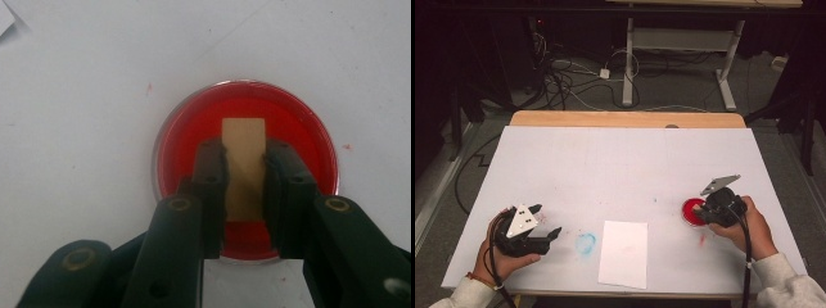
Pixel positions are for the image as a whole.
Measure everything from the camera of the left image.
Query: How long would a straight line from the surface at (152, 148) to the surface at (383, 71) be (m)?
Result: 0.129m.
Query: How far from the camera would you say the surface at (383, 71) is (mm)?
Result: 146mm.
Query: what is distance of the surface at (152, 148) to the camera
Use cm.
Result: 13.1cm.
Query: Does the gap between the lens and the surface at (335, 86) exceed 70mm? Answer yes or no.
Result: Yes.
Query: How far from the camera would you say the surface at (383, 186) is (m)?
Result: 0.131m.
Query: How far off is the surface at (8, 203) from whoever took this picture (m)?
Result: 0.123m.
